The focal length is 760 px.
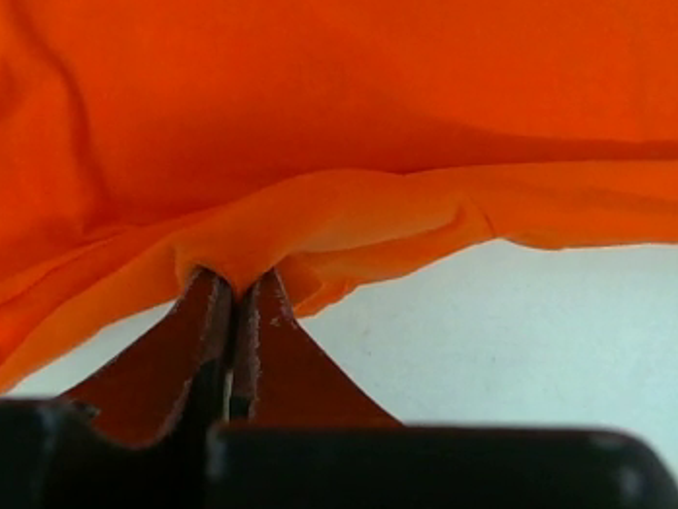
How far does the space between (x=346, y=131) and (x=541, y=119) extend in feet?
0.34

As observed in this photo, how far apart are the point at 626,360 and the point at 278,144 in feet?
0.77

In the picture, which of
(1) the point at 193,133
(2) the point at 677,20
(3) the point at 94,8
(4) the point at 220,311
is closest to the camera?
(4) the point at 220,311

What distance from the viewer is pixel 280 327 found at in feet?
0.35

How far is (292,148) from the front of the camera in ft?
1.07

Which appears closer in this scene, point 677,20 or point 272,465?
point 272,465

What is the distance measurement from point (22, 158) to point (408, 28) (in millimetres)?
175

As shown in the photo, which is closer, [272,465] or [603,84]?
[272,465]

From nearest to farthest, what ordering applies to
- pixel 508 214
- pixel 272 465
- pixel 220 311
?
1. pixel 272 465
2. pixel 220 311
3. pixel 508 214

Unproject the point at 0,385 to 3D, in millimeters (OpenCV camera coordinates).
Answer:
(-128, 50, 284)

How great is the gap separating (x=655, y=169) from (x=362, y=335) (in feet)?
0.58

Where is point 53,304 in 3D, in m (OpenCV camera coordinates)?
(-0.108, 0.019, 0.283)

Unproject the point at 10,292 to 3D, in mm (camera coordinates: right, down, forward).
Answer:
(-124, 14, 280)

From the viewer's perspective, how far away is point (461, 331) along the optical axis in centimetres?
38.4

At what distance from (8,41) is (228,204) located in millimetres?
103

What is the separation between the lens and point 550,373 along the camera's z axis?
0.41 m

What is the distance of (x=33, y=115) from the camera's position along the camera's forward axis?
10.96 inches

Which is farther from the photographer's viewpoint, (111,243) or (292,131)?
(292,131)

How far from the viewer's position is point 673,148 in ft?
1.36

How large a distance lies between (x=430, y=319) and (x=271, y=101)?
13.2cm

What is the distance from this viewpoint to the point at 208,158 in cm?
31.0

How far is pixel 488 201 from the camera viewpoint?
35.8cm

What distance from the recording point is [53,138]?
283 mm
